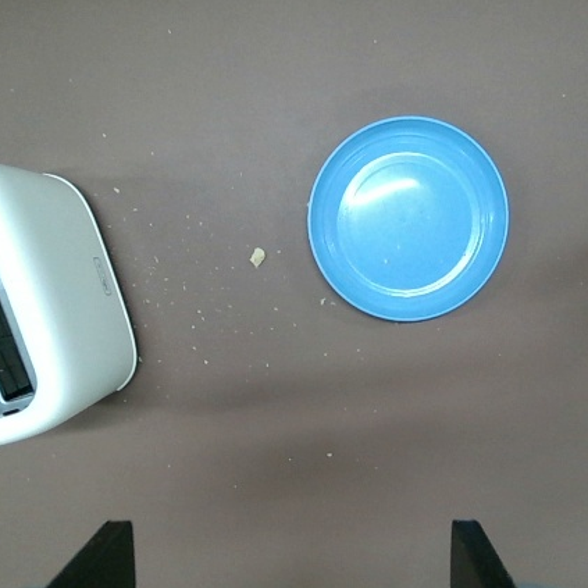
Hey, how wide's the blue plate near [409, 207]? approx. 19.6 cm
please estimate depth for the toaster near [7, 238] approx. 39.6 cm
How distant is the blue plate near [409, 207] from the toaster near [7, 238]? approx. 35.4 cm
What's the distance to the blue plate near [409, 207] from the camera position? approx. 54.1 cm
